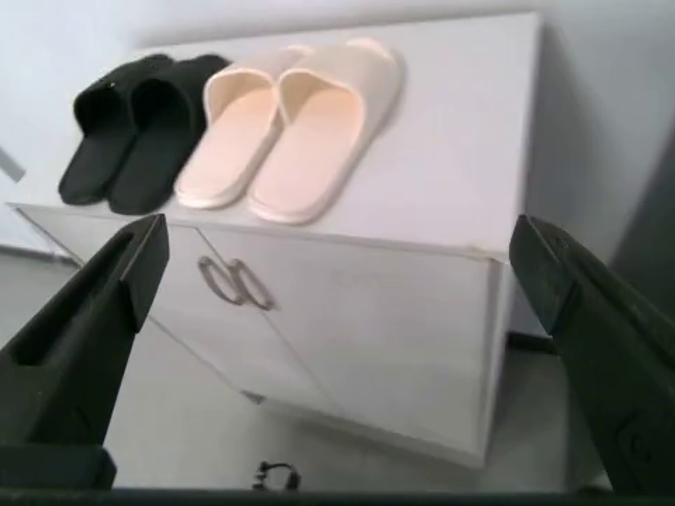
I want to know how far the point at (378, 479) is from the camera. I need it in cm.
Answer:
90 cm
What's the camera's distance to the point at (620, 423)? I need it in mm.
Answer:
87 mm
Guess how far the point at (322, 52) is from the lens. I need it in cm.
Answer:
46 cm
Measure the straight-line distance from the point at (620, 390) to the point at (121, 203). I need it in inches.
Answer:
17 in
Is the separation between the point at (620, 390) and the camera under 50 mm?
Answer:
No
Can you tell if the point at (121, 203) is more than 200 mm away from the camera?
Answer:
Yes
